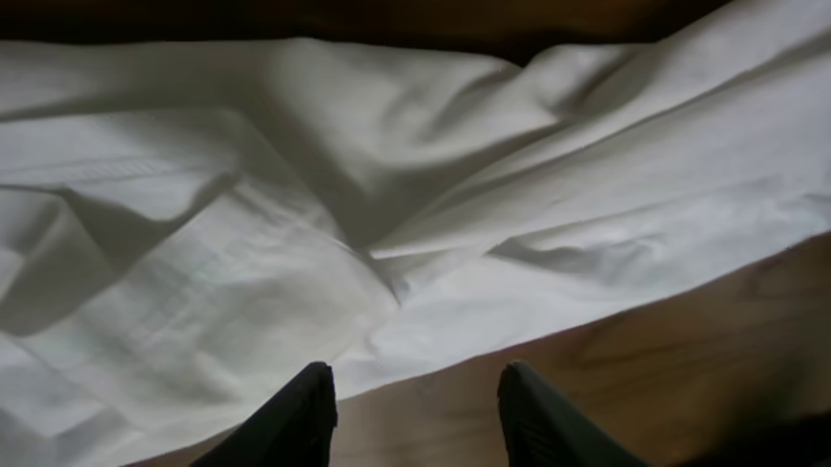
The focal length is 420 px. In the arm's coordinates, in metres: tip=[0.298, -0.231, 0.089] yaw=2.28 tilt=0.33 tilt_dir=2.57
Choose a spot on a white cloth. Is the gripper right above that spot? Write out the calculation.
White cloth: at (379, 209)
Where the gripper would land: (349, 241)
Error right in the image ~ 0.015 m
Error up in the image ~ 0.010 m
Image right, in the arm's axes = (cos(yaw), sin(yaw)) = (cos(2.28), sin(2.28)) = (-0.651, 0.759)
Image up, in the arm's axes = (-sin(yaw), cos(yaw)) = (-0.759, -0.651)
Move = error right * image right + error up * image up = 0.015 * (-0.651, 0.759) + 0.010 * (-0.759, -0.651) = (-0.017, 0.005) m
Target = tip + move = (0.298, -0.231) + (-0.017, 0.005) = (0.281, -0.226) m
Distance to move = sqrt((-0.017)**2 + 0.005**2) = 0.018 m
Lined up (within 0.02 m)? 0.018 < 0.02, so yes
